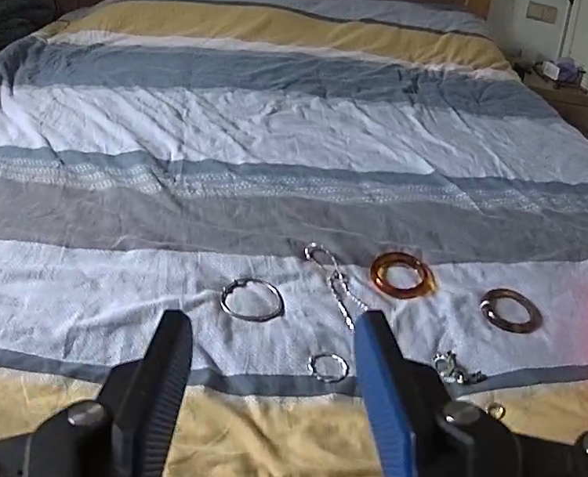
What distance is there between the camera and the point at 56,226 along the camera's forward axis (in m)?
0.600

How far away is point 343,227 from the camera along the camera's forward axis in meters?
0.672

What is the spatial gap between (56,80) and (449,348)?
1068mm

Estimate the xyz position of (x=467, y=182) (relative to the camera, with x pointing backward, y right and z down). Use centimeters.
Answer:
(-81.5, 30.9, -9.5)

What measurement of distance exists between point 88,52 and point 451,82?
1066 millimetres

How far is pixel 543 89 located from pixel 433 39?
1.968 ft

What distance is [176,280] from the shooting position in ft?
1.794

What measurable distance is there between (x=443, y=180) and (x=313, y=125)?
29.1 centimetres

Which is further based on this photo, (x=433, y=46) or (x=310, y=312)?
(x=433, y=46)

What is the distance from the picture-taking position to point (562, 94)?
173.5cm

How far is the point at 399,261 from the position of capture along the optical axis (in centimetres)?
62.1

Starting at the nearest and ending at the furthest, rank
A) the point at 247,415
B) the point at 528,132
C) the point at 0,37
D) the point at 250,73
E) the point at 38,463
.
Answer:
the point at 38,463 < the point at 247,415 < the point at 528,132 < the point at 250,73 < the point at 0,37

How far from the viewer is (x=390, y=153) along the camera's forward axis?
882mm

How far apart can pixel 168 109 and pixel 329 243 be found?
1.636ft

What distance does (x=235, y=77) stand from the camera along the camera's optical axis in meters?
1.123

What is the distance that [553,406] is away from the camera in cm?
44.5

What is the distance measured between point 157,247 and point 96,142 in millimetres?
330

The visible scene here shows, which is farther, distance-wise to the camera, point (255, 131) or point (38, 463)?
point (255, 131)

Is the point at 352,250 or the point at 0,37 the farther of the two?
the point at 0,37

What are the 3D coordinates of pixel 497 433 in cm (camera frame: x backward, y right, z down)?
(-7.7, 3.7, 3.6)

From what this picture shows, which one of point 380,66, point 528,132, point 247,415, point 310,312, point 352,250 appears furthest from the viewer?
point 380,66

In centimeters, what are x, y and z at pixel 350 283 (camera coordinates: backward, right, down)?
(-58.3, 6.9, 5.6)

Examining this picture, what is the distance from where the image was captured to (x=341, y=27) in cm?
147.1
